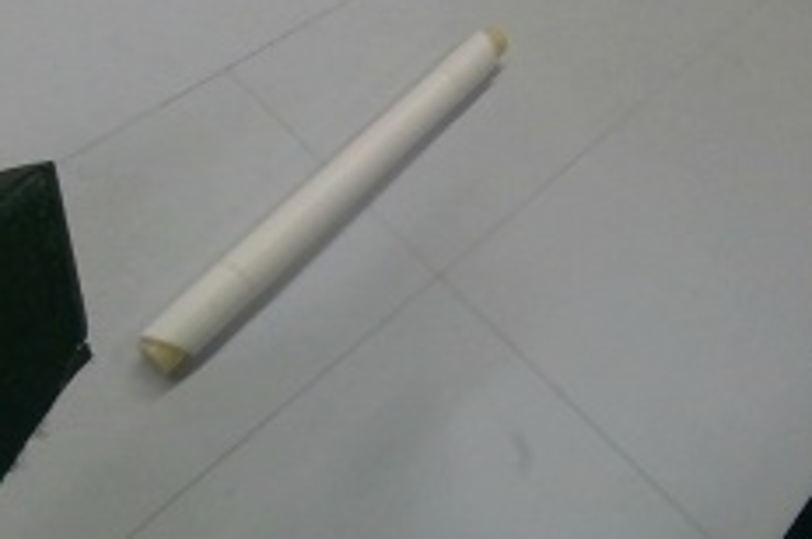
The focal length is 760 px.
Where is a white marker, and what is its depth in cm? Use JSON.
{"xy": [320, 204], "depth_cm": 20.5}
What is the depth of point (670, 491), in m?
0.190
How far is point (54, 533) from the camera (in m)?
0.163
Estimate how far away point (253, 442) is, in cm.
17.9
